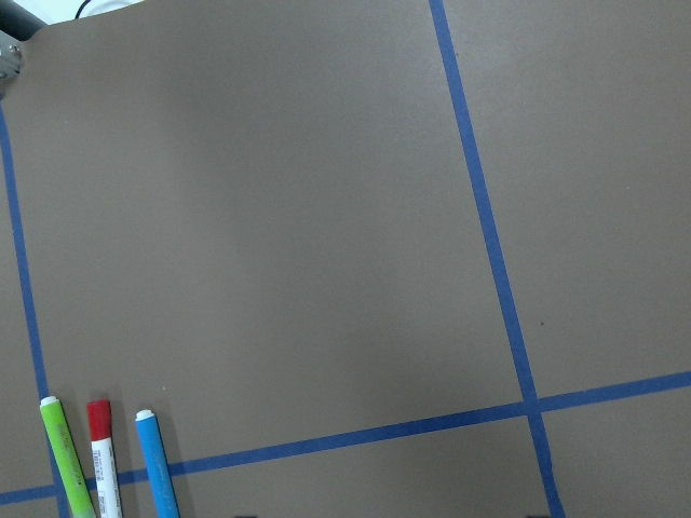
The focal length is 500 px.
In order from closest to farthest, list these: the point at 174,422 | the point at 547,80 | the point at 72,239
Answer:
the point at 547,80
the point at 174,422
the point at 72,239

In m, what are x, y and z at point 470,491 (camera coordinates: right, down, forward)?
(0.091, 0.171, 0.363)

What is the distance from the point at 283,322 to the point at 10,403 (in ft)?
0.857

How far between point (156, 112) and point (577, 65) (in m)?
0.342

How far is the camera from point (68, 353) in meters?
0.430

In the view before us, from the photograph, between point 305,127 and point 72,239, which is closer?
point 305,127

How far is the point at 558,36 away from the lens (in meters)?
0.374

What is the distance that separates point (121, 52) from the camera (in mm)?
439

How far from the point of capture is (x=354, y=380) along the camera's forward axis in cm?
38.4

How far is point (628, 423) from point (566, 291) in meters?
0.100

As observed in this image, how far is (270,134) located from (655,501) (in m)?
0.392

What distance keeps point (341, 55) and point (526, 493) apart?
1.187 feet

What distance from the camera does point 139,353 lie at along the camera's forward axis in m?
0.418

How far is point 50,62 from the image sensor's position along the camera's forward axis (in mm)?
452

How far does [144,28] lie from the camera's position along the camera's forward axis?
0.437m

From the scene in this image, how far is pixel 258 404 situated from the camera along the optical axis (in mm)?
396

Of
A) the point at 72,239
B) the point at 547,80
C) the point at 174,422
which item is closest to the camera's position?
the point at 547,80

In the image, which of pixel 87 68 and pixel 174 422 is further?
pixel 87 68

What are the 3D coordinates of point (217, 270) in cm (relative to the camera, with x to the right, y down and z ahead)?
(-10.6, 1.1, 41.0)

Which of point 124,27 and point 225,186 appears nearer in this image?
point 225,186

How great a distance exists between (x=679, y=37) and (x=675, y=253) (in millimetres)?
157

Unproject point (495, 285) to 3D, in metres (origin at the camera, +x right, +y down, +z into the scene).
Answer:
(0.111, 0.021, 0.370)

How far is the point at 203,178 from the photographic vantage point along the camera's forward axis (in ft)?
1.371
